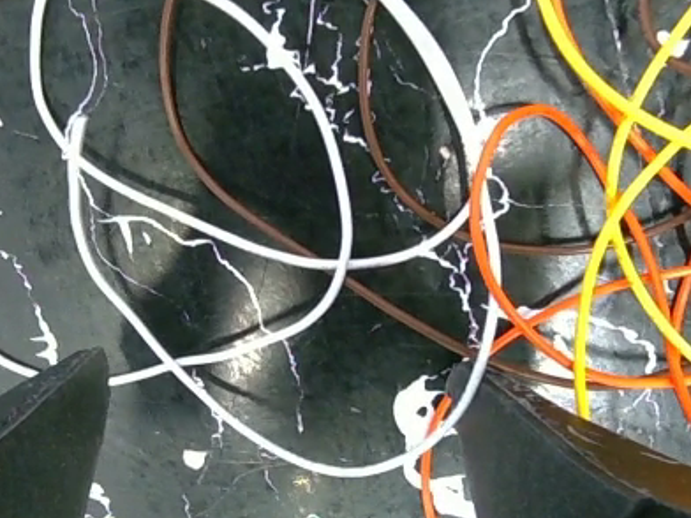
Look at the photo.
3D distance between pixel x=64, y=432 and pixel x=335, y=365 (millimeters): 62
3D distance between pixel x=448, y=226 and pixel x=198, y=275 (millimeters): 57
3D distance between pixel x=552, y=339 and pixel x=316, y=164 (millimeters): 64
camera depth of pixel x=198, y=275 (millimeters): 154
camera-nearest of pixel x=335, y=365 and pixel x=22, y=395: pixel x=22, y=395
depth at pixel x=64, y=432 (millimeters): 118
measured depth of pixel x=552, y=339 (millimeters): 153
